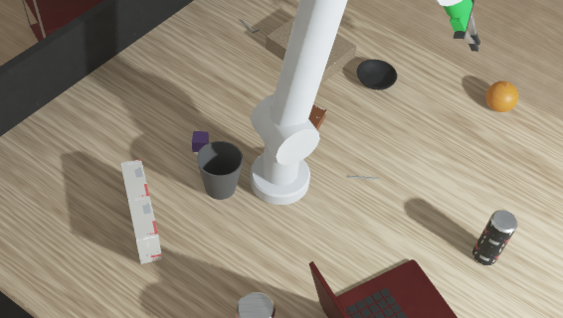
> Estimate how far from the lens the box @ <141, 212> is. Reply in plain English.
Somewhere near 4.2 feet.
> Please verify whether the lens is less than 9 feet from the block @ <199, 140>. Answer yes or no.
yes
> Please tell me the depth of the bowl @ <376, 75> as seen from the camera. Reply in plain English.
The depth is 5.5 feet.
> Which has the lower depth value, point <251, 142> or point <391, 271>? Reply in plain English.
Going with point <391, 271>.
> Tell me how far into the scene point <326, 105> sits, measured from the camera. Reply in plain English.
Depth: 5.3 feet.
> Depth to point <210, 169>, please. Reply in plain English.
Looks like 4.7 feet.
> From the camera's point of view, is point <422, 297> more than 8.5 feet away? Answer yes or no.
no
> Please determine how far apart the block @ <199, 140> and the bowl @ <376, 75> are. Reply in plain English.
They're about 1.6 feet apart.
